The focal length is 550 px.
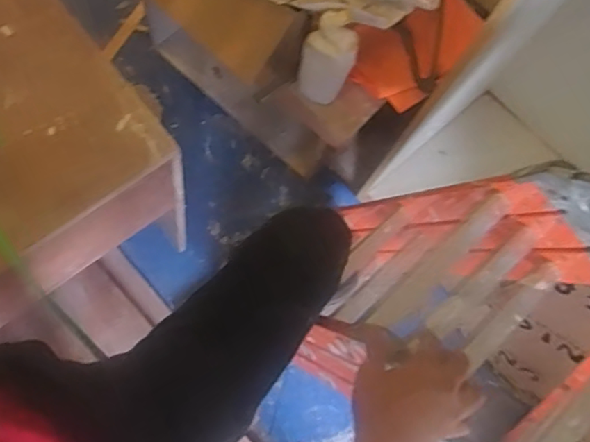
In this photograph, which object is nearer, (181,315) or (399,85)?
(181,315)

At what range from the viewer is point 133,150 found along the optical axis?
973 millimetres

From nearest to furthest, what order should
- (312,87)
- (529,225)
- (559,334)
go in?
(529,225) < (312,87) < (559,334)

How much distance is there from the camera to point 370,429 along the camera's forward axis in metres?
0.520

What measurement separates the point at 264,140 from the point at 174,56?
44.2cm

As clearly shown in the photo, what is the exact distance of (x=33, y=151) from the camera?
0.940m

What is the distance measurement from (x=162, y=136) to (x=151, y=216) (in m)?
0.265

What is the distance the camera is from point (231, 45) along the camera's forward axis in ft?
3.560

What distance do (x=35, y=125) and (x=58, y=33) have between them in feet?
0.645

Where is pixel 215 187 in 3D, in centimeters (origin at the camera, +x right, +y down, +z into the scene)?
(-26.0, -11.2, 177.5)

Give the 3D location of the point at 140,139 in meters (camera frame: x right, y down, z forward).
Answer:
(-0.282, -0.150, 0.981)

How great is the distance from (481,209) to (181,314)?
432mm

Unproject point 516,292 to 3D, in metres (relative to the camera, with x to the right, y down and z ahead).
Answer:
(0.297, 0.093, 0.805)

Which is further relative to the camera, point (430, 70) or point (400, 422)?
point (430, 70)

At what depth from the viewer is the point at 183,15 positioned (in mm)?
1127

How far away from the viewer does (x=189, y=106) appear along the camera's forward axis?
183.5 cm

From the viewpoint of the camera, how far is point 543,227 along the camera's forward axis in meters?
0.814

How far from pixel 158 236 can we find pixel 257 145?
446 millimetres

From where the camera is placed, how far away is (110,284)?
5.131ft

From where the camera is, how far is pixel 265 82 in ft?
3.873

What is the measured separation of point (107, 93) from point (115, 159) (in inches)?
5.09

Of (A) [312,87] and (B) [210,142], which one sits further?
(B) [210,142]

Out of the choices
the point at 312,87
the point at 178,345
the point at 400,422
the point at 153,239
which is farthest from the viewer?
the point at 153,239
